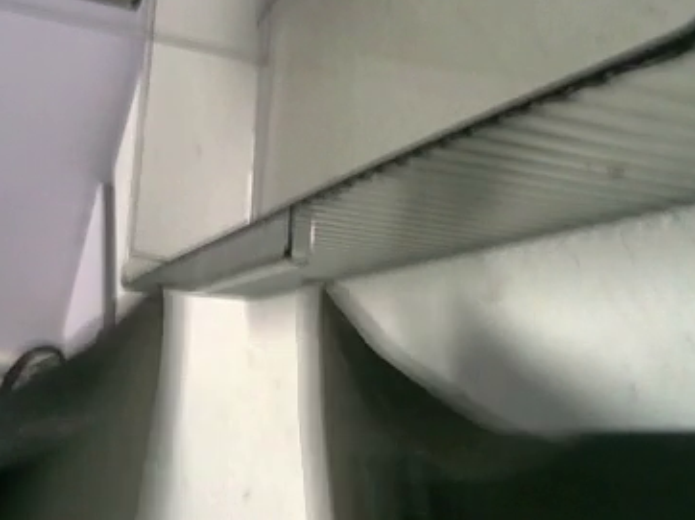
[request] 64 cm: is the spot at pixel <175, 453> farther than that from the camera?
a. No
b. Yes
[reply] a
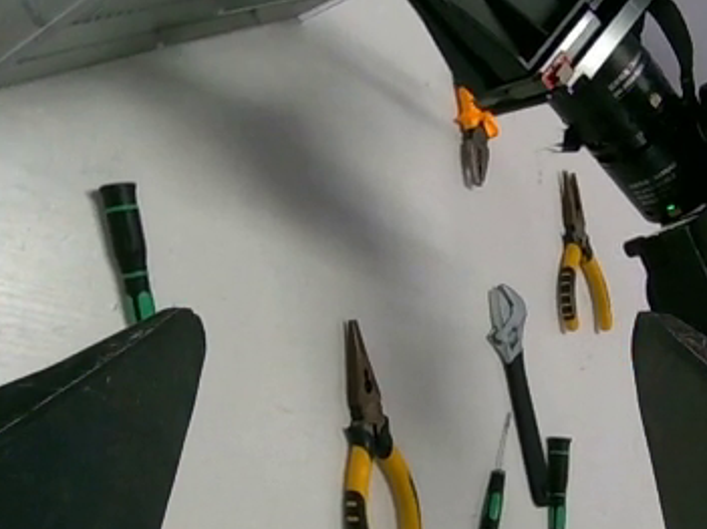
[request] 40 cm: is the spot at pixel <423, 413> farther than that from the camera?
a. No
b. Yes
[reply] b
